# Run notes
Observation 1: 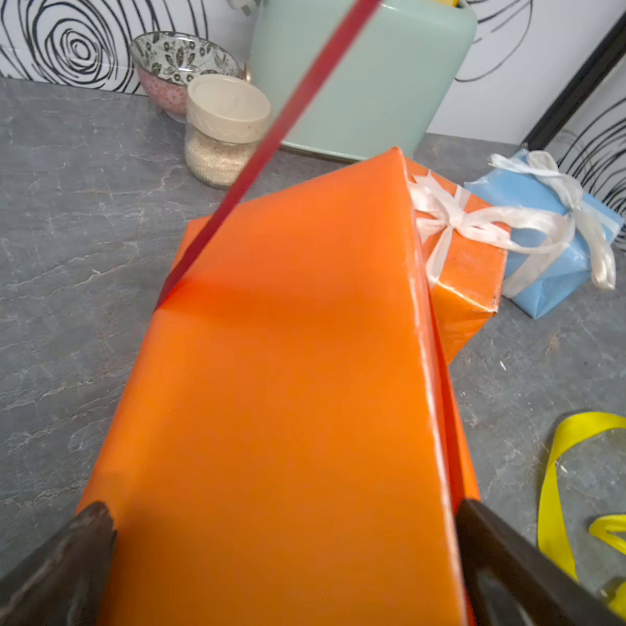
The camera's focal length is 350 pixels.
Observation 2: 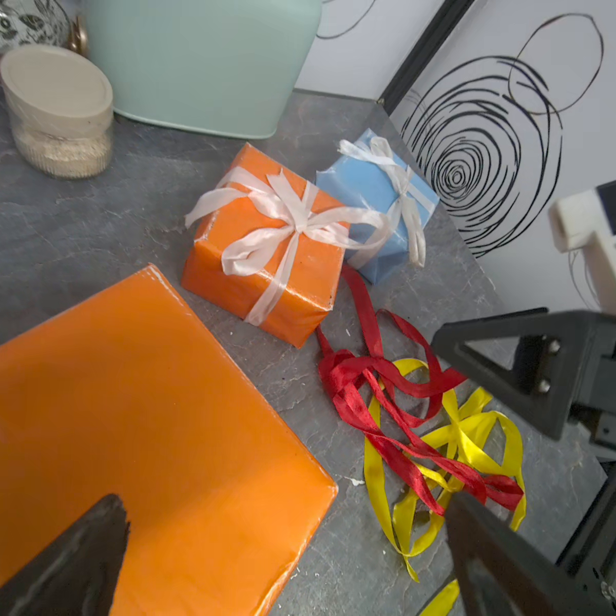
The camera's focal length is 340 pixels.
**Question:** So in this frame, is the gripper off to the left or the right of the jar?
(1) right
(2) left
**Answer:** (1) right

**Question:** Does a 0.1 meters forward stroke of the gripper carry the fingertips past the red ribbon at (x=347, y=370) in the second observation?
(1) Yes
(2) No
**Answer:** (2) No

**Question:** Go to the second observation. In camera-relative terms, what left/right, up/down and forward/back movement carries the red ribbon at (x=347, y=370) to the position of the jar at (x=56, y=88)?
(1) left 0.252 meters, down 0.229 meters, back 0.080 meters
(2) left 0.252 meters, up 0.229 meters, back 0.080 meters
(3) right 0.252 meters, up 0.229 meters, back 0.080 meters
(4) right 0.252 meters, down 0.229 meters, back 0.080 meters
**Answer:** (2) left 0.252 meters, up 0.229 meters, back 0.080 meters

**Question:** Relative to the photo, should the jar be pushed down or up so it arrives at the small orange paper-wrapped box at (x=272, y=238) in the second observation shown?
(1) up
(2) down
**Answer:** (2) down

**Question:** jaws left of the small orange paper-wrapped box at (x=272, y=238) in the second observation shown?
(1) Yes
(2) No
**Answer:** (2) No

